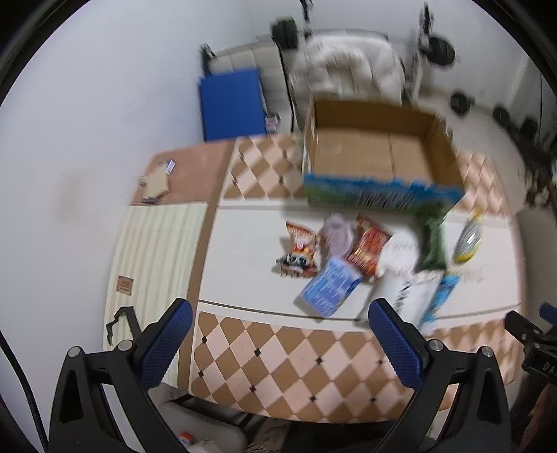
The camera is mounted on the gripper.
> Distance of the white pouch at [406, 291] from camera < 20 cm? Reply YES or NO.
NO
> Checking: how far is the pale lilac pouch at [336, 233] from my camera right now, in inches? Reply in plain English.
The distance from the camera to the pale lilac pouch at [336, 233] is 15.2 in.
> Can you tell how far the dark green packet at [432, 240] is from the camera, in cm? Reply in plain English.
From the viewpoint of this photo, the dark green packet at [432, 240] is 33.8 cm away.
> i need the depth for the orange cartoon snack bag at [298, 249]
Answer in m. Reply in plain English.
Relative to the camera, the orange cartoon snack bag at [298, 249] sits at a depth of 0.381 m.
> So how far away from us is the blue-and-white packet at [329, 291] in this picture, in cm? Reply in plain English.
The blue-and-white packet at [329, 291] appears at a camera distance of 34.3 cm.
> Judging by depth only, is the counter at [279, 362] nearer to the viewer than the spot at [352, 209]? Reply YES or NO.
YES
